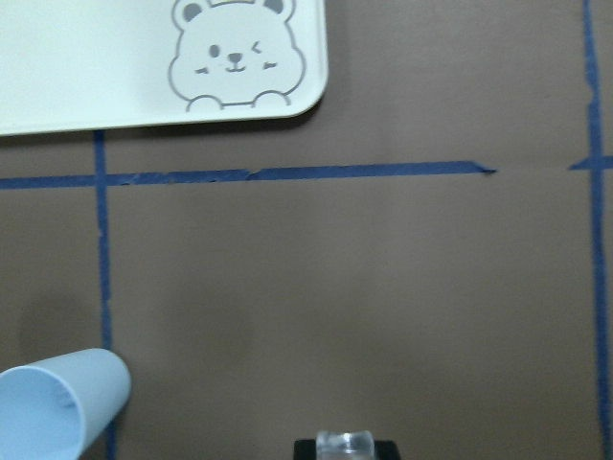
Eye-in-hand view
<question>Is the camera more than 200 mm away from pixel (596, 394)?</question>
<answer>yes</answer>
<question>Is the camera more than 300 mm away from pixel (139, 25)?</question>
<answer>yes</answer>
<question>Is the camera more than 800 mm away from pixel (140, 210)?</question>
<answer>no</answer>
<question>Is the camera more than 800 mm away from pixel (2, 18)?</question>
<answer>no</answer>
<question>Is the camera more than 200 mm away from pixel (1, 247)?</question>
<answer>yes</answer>
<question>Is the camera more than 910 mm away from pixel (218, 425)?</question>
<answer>no</answer>
